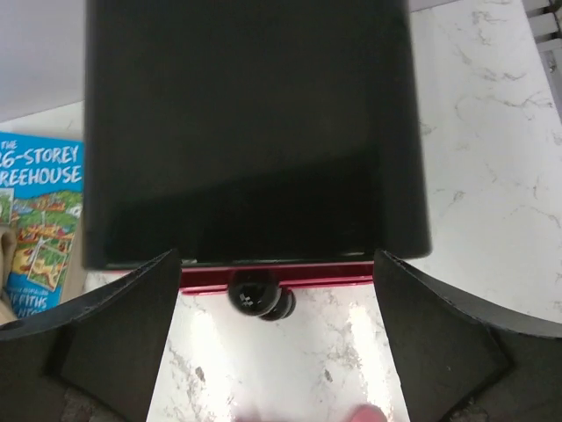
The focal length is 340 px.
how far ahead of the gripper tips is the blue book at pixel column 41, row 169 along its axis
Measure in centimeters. About 18.9 cm along the axis.
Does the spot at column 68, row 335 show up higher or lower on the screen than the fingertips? In the photo, the spot at column 68, row 335 appears lower than the fingertips.
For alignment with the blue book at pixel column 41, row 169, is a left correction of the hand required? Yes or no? Yes.
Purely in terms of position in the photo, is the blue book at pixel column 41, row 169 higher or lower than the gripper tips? In the photo, the blue book at pixel column 41, row 169 appears higher than the gripper tips.
